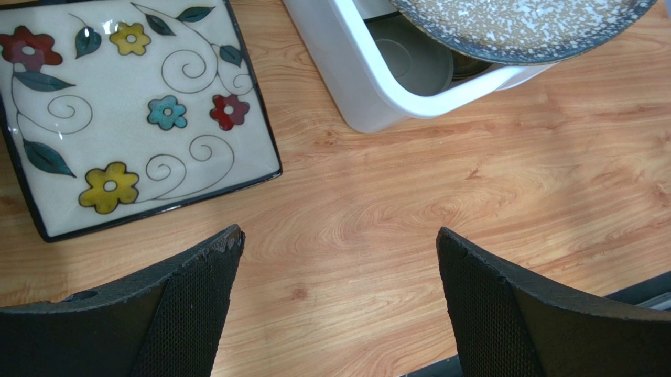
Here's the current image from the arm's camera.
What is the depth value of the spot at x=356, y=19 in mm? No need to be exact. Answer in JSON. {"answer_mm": 253}
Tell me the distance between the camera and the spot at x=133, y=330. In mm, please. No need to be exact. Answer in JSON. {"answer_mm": 71}
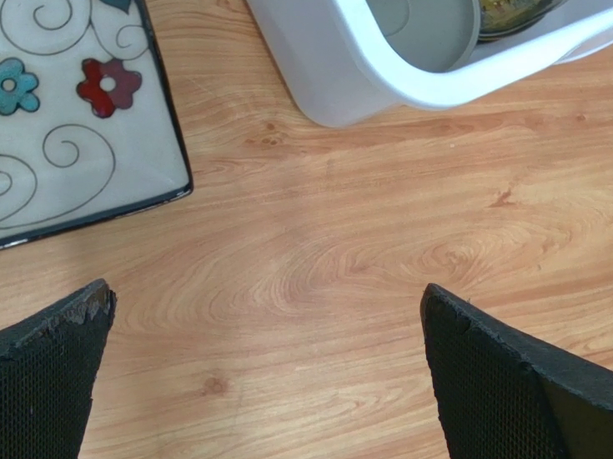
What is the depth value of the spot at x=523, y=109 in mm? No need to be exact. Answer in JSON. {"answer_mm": 454}
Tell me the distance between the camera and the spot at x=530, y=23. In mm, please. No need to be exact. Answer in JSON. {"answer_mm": 406}
